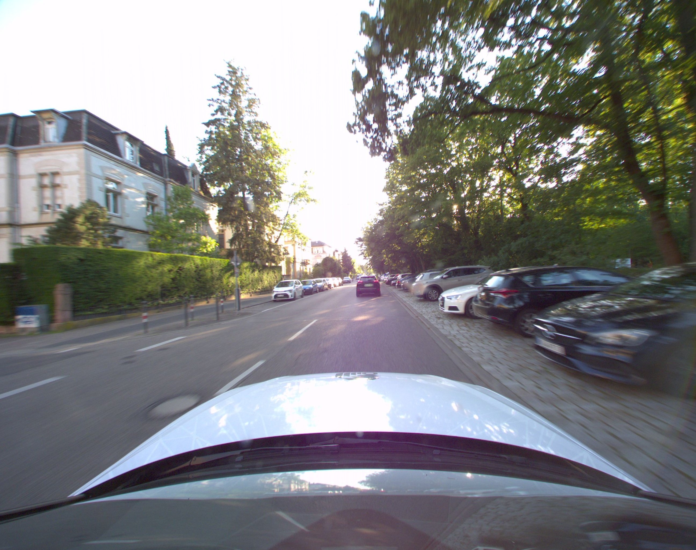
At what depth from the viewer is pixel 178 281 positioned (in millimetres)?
15610

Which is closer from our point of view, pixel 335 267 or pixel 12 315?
pixel 12 315

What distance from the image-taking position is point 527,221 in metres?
18.4

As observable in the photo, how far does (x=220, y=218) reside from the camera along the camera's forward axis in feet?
80.3

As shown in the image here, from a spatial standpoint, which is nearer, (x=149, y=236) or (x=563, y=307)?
(x=563, y=307)

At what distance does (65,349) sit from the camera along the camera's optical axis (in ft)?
24.1

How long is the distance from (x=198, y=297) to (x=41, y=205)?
1130cm

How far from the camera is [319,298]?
19.2m

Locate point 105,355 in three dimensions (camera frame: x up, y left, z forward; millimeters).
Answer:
(-1911, 5810, 6120)

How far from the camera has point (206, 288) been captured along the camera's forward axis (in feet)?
59.8

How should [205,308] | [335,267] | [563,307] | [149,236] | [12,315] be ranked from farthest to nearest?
[335,267]
[149,236]
[205,308]
[12,315]
[563,307]

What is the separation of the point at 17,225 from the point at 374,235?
33.6 m

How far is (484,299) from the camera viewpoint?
631 centimetres

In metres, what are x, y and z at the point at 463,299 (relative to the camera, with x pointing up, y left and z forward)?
(-0.78, -3.42, 8.05)

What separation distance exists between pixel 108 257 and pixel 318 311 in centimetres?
960

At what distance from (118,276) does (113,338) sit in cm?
515

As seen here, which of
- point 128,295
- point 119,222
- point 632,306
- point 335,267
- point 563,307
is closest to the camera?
point 632,306

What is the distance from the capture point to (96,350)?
6846 millimetres

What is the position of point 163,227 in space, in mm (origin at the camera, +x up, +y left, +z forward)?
(3606, 15056, 20758)

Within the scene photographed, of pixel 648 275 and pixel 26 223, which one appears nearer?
pixel 648 275

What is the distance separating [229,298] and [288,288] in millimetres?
6121

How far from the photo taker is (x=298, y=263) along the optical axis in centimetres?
6113

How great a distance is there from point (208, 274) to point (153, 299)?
4933 mm
